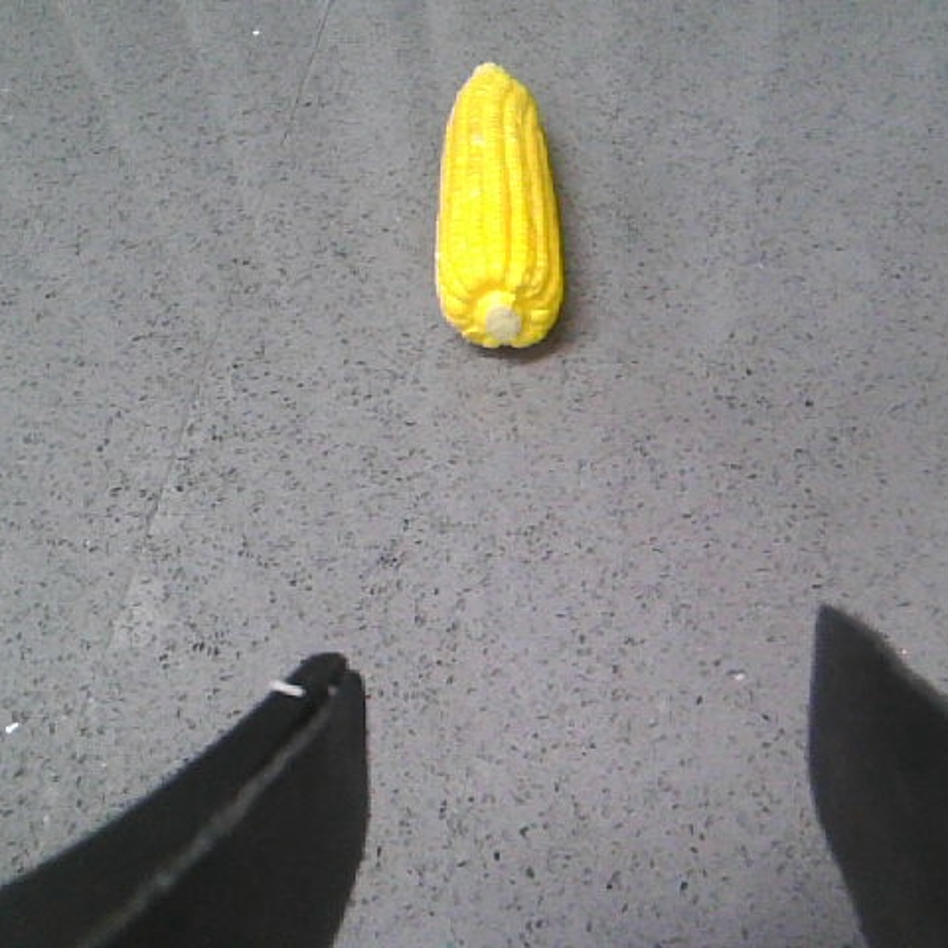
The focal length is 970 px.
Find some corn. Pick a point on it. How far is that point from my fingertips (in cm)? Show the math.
Where the fingertips would meet: at (599, 718), depth ≈ 11.7 cm
Corn: at (500, 206), depth ≈ 37.8 cm
Ahead = object depth - fingertip depth = 37.8 - 11.7 = 26.1 cm
Right of the fingertips ≈ -3.2 cm
Down from the fingertips ≈ -12.7 cm
Total distance = sqrt(ahead^2 + right^2 + down^2) = sqrt(26.1^2 + (-3.2)^2 + (-12.7)^2) = 29.2 cm
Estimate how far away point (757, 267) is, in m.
0.427
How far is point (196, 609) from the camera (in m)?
0.319
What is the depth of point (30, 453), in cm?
36.0
